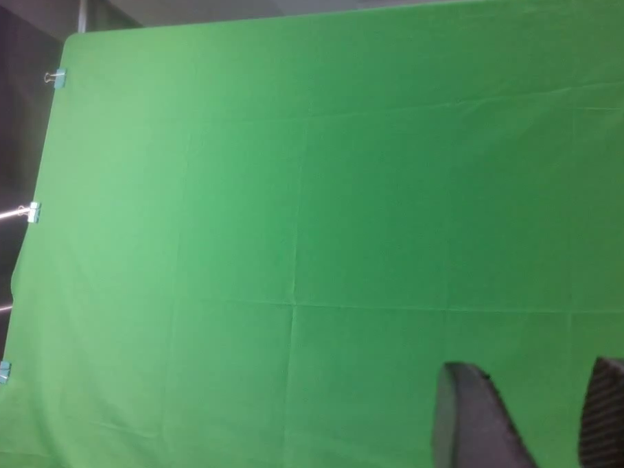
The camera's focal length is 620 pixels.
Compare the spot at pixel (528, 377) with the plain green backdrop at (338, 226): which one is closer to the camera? the spot at pixel (528, 377)
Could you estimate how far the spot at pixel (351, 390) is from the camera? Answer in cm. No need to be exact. 58 cm
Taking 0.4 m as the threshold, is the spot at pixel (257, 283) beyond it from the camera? yep
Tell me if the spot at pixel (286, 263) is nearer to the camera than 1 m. yep
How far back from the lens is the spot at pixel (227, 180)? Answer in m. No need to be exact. 0.66 m
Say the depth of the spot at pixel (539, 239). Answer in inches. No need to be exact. 21 in
